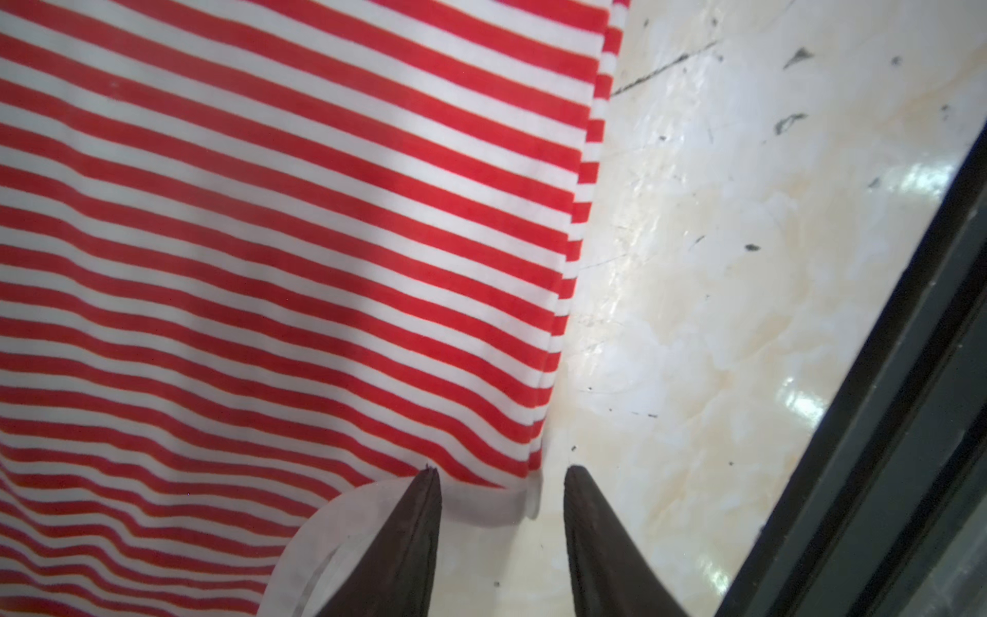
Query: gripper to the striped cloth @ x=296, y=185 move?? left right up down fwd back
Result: Left 5.2 centimetres, up 7.2 centimetres, forward 3.4 centimetres
